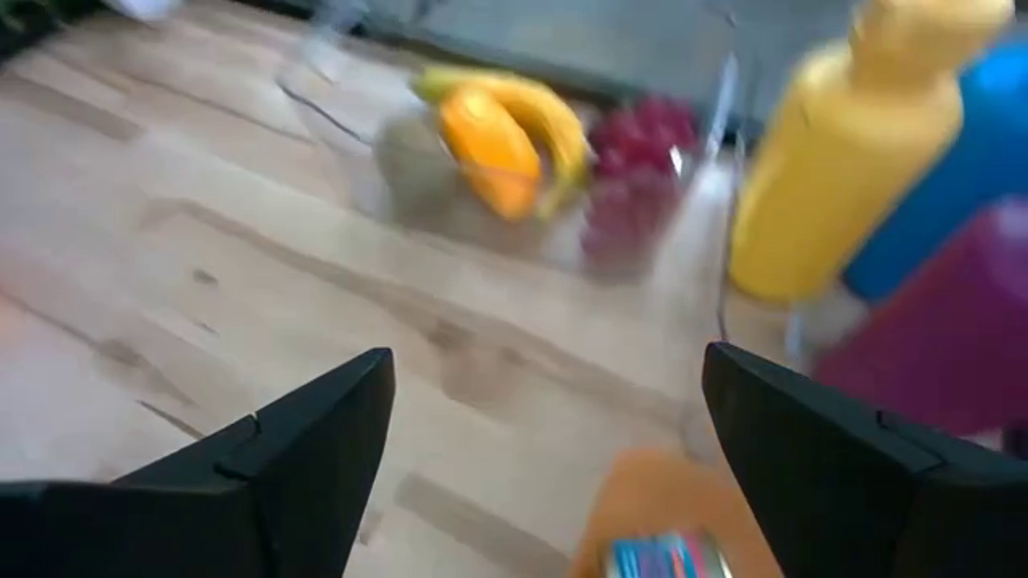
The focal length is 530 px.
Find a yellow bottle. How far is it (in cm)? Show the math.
Location: (819, 153)
Endpoints: (781, 98), (928, 172)
Size in pixels = sqrt((928 - 781)^2 + (172 - 98)^2) = 165 px
Real size: about 7.1 cm
Distance = focal length * real size / size in pixels = 530 * 7.1 / 165 = 22.8 cm
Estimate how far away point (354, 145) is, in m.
0.425
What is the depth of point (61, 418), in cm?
30.6
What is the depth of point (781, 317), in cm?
32.2
